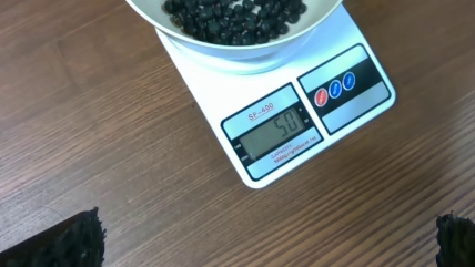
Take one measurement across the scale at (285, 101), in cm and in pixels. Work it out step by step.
Actual size ≈ 15.0 cm
Edge pixels: (203, 112), (355, 25)
Size in pixels = sqrt((355 - 203)^2 + (112 - 25)^2) = 175 px
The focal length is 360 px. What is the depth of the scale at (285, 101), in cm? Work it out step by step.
Depth = focal length * actual size / size in pixels = 360 * 15.0 / 175 = 30.9 cm
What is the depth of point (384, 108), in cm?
31.1
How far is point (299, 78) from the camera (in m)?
0.30
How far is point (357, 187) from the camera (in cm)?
31.0
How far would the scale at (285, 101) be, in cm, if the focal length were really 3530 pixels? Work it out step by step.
Depth = focal length * actual size / size in pixels = 3530 * 15.0 / 175 = 302.6 cm
